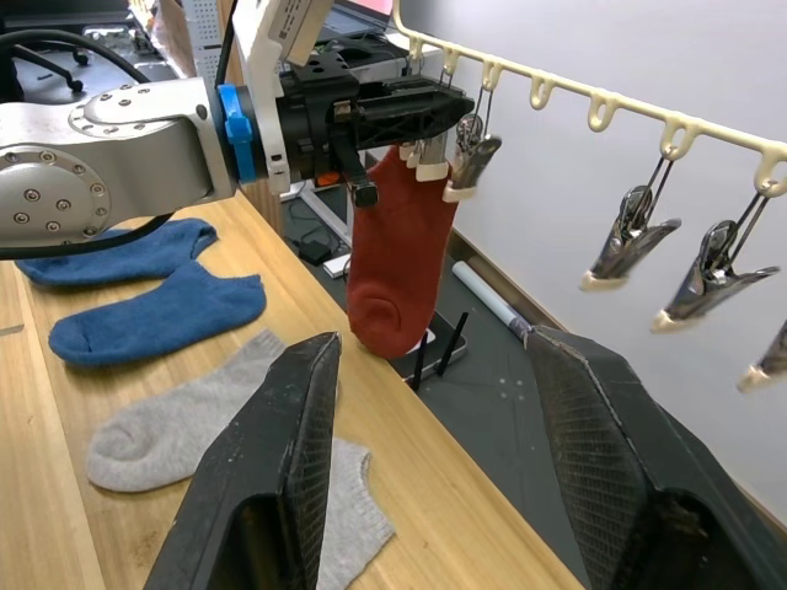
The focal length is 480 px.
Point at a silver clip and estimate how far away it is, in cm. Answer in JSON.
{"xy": [632, 240], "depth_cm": 25.6}
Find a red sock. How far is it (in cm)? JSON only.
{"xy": [406, 221], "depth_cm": 37.3}
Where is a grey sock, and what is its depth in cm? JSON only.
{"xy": [154, 443], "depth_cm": 34.4}
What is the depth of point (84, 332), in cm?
40.8
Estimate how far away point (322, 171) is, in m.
0.278
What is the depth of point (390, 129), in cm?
27.4
